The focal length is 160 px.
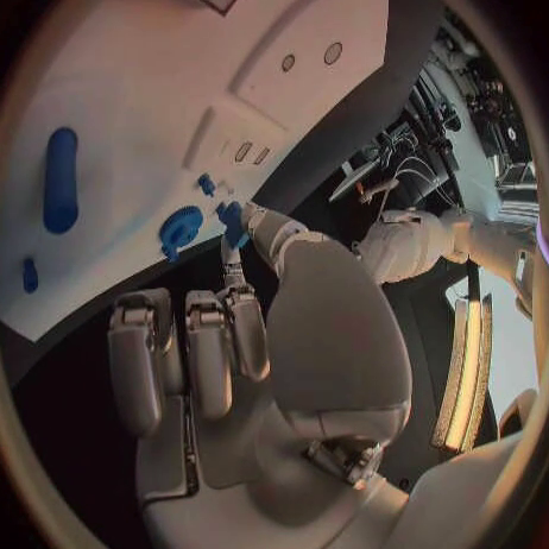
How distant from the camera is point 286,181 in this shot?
0.342 m

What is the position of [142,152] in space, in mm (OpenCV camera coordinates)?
(-90, -67, 74)

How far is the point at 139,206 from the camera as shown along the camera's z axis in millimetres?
109

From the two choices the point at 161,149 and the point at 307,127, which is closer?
the point at 161,149

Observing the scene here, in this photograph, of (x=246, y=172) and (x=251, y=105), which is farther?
(x=246, y=172)

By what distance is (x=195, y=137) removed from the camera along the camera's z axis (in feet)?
0.330

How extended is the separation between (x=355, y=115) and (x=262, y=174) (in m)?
0.211

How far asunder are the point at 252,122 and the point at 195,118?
5.8cm

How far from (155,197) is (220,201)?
0.112 meters

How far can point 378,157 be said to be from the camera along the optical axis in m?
1.094

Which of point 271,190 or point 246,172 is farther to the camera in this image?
point 271,190

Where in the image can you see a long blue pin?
(60, 177)

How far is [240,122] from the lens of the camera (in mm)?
115

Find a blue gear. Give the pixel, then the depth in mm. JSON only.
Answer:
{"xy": [178, 227], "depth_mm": 175}

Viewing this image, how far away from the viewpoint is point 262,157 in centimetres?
18.4

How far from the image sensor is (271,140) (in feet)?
0.548

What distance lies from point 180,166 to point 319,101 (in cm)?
16.5

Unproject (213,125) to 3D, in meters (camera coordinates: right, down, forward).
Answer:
(-0.046, -0.092, 0.098)

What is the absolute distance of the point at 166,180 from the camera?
0.115 m
